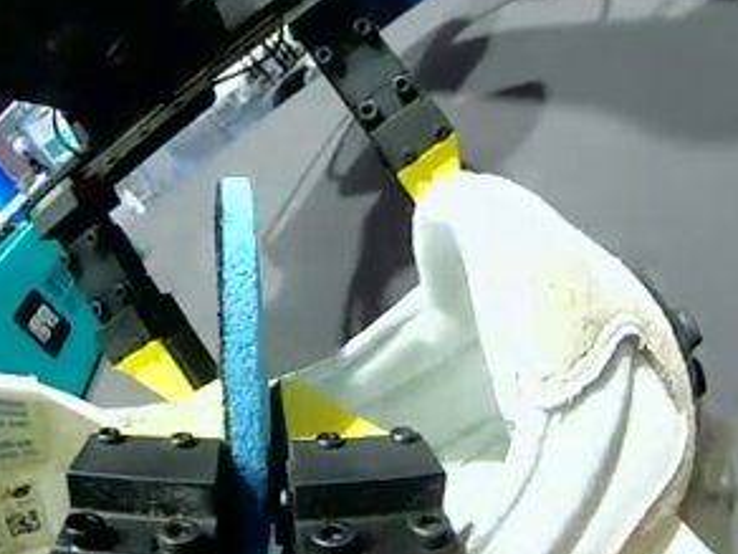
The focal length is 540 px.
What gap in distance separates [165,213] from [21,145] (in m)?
5.971

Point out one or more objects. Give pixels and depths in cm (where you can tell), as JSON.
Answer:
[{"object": "insole", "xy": [241, 304]}, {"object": "shoe", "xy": [552, 370], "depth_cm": 7.5}]

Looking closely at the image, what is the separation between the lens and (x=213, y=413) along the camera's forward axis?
98 millimetres

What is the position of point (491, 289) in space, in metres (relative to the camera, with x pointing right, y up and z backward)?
(0.019, -0.002, -0.082)

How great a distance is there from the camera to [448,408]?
0.474ft

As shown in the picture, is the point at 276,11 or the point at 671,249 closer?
the point at 276,11

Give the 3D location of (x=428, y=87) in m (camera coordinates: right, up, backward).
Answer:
(0.061, 0.181, -0.497)

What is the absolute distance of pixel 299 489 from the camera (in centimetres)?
7.8

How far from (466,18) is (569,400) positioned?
619 mm

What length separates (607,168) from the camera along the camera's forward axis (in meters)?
0.256

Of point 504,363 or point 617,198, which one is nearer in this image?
point 504,363

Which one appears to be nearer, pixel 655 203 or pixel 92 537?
pixel 92 537

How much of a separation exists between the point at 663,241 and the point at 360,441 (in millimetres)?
171

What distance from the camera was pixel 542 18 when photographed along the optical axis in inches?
17.58

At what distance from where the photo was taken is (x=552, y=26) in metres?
0.418

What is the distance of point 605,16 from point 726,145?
0.221 metres

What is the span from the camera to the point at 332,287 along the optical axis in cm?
34.0

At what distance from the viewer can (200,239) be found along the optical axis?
58.4 centimetres
